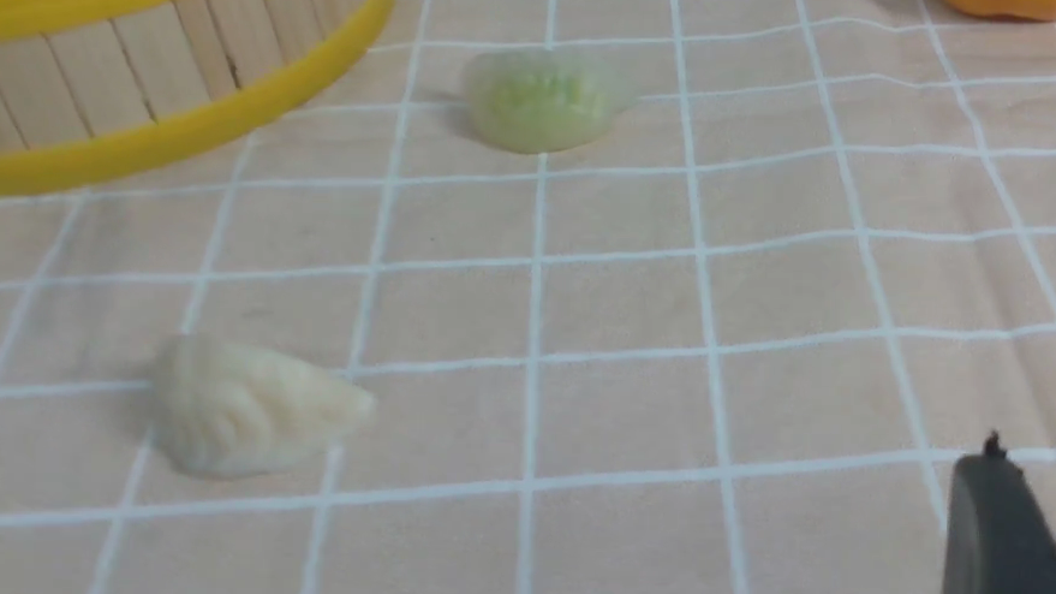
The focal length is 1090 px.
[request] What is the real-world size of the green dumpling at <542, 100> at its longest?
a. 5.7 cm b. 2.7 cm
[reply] a
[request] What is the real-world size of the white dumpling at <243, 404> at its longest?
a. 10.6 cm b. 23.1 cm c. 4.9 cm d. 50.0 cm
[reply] c
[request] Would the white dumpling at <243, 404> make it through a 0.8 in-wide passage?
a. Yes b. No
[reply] b
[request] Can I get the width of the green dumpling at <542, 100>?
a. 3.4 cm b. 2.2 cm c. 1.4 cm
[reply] a
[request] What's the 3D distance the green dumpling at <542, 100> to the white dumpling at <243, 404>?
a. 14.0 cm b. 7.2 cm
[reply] a
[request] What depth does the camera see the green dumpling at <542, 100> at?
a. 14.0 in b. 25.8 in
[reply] a
